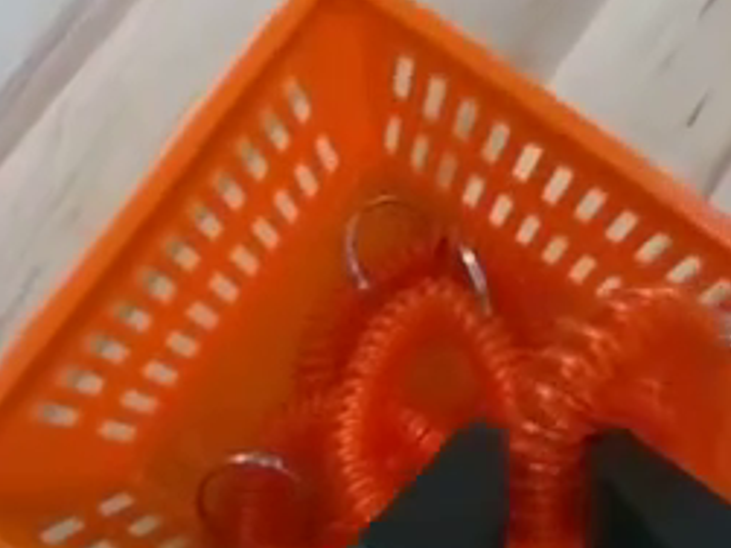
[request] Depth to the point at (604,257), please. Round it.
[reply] roughly 0.18 m
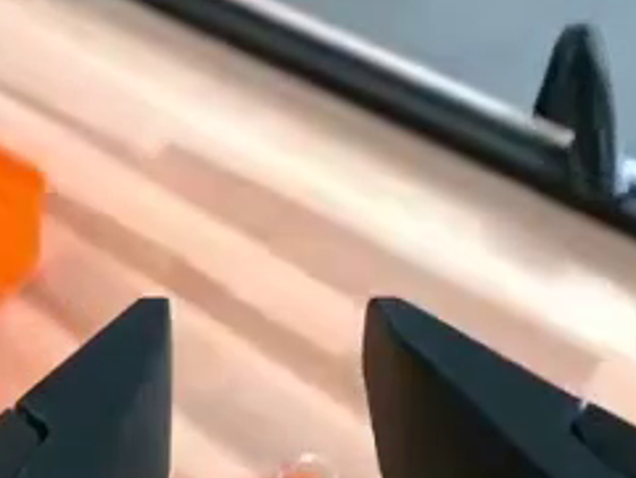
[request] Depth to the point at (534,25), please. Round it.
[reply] roughly 1.48 m
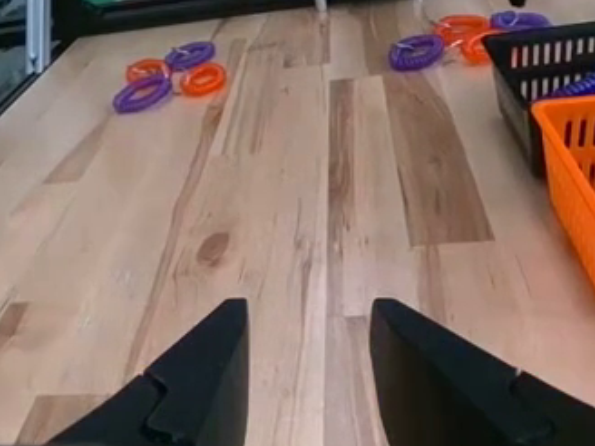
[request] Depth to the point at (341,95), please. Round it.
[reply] roughly 0.48 m
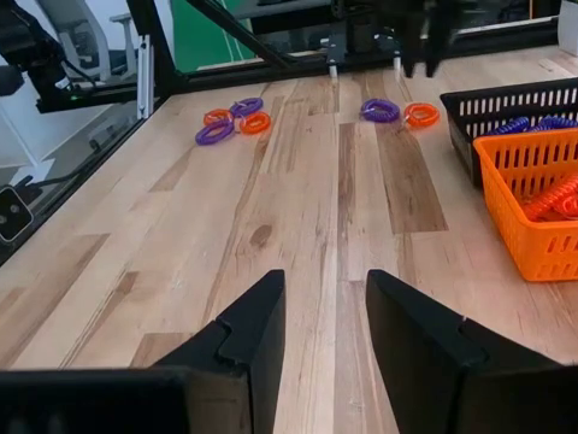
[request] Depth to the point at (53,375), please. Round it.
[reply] roughly 0.04 m
